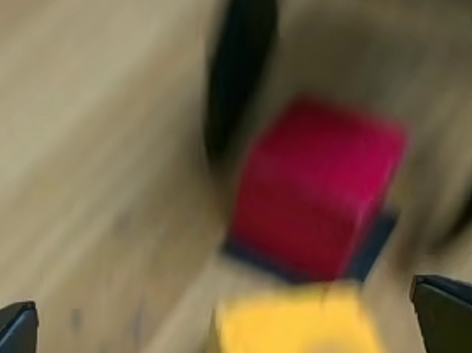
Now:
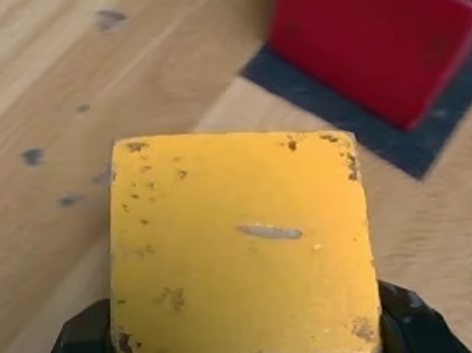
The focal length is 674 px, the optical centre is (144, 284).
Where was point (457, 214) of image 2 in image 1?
hidden
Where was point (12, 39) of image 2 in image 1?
[38, 218]
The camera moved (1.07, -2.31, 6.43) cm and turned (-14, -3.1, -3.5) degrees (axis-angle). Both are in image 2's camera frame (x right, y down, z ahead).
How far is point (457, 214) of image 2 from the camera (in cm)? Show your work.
Match in image 1: hidden, so can't triangulate
Depth ≈ 14.7 cm
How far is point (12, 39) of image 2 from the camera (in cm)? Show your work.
Match in image 1: (38, 218)
Lens distortion: small
Without the rotation = (38, 218) rotated by (14, 3.1, 3.5) degrees = (80, 40)
Shift in x = 80 - 12 = 68 px
Pixels from centre = 80 - 144 = -64 px
Depth = (focal length * move right - pixels from centre * move ahead) / shift = (674 * 1.07 - (-64) * 6.43) / 68 = (721.18 - (-411.52)) / 68 = 1132.7 / 68 = 16.7 cm
